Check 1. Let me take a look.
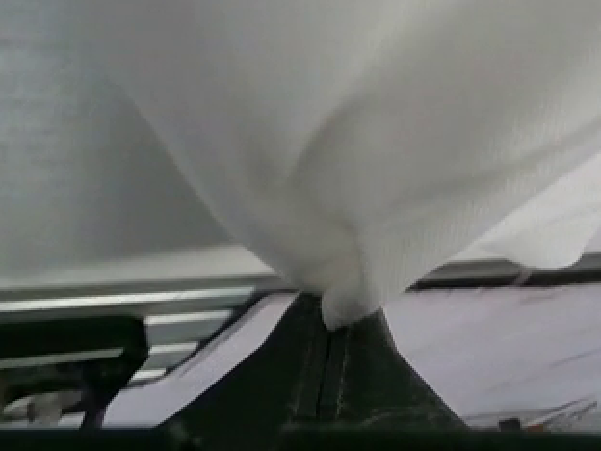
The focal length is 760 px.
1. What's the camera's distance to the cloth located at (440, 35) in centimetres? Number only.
10.7
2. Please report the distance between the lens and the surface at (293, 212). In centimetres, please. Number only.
13.4
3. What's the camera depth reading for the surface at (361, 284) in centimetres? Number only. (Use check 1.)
13.6
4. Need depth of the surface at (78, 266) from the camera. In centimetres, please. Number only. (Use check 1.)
15.6
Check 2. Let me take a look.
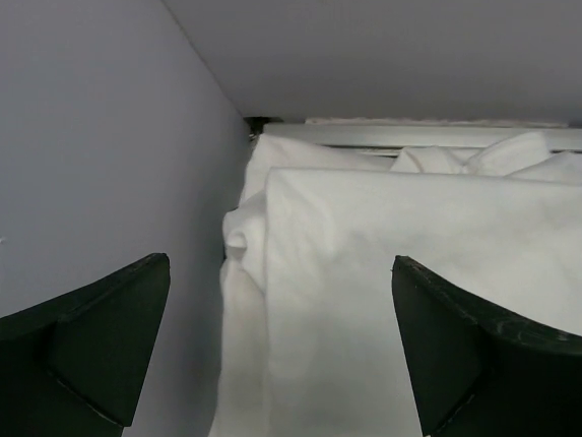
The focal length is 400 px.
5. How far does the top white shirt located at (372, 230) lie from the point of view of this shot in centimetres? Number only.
26.0
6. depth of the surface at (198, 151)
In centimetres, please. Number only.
30.7
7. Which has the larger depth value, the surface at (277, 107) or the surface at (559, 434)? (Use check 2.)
surface at (277, 107)
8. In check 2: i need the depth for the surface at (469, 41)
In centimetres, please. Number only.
25.1
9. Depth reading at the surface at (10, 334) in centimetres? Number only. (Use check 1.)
18.0
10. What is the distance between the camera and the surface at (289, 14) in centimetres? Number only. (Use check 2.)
24.7
